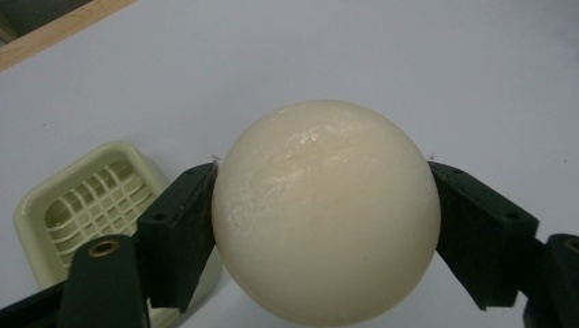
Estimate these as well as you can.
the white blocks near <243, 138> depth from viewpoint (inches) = not in this picture
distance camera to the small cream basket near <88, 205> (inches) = 8.0
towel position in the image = not in the image
